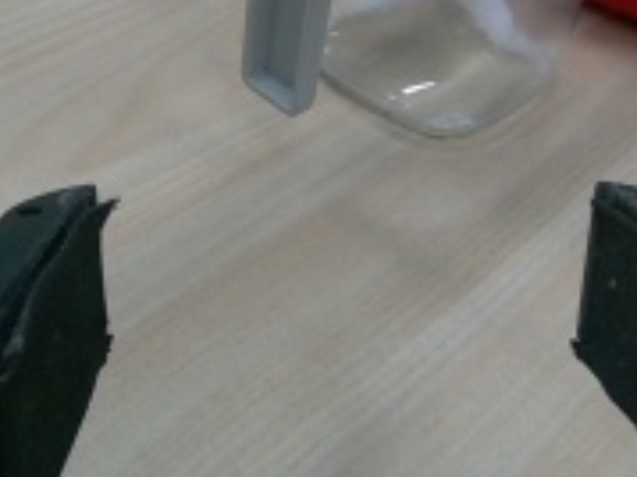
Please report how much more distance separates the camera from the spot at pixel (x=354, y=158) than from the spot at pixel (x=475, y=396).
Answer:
Looks like 1.8 inches.
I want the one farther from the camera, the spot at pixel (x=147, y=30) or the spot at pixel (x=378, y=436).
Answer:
The spot at pixel (x=147, y=30) is the more distant one.
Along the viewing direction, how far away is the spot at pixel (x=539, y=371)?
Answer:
The spot at pixel (x=539, y=371) sits about 7.2 inches away.
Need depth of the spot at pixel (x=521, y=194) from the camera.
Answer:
The spot at pixel (x=521, y=194) sits about 8.6 inches away.
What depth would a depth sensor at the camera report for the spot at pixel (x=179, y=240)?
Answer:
7.8 inches or so.
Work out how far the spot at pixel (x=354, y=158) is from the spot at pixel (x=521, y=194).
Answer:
Close to 1.9 inches.
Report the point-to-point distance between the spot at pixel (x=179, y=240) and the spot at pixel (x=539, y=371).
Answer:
It comes to 3.6 inches.
